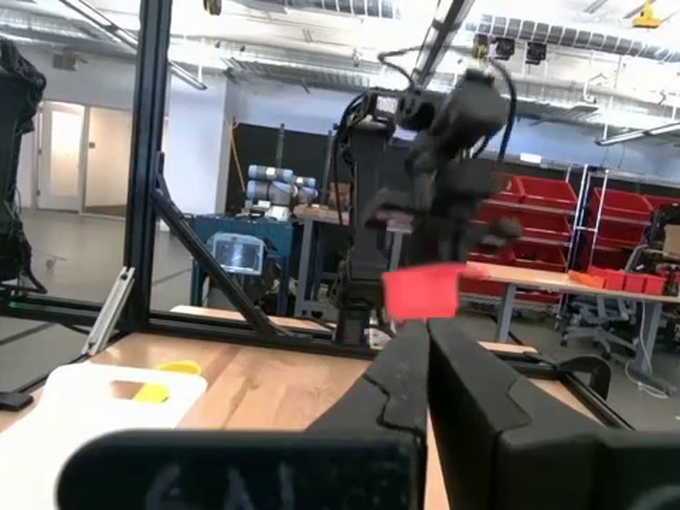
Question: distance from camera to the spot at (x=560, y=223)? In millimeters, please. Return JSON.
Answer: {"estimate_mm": 3459}

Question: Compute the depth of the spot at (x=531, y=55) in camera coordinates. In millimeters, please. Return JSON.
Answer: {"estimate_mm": 3585}

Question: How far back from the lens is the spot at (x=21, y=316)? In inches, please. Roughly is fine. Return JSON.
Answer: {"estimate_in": 30}

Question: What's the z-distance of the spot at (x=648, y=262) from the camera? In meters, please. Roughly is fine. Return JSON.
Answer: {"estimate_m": 3.09}

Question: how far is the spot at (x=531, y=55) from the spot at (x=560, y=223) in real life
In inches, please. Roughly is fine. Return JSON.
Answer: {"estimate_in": 55}

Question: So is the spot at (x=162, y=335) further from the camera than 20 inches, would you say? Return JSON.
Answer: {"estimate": true}

